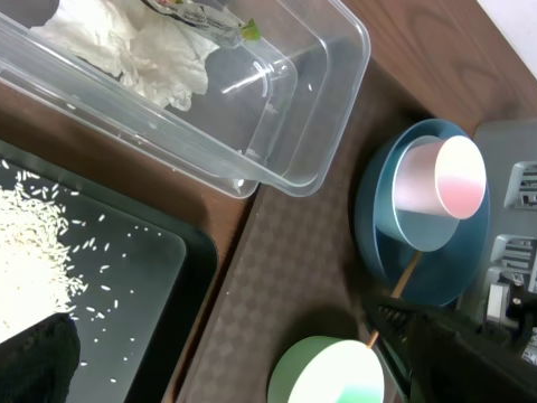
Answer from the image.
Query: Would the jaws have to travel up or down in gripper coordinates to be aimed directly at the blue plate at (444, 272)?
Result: down
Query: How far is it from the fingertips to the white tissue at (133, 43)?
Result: 21 centimeters
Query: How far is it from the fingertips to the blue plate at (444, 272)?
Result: 41 centimeters
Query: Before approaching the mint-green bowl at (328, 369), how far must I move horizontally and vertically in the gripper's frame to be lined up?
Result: 9 centimeters right and 25 centimeters down
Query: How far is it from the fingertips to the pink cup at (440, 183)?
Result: 29 centimeters
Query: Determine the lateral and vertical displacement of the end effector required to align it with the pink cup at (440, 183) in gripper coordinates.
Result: 18 centimeters right and 5 centimeters down
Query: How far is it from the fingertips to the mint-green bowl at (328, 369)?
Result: 32 centimeters
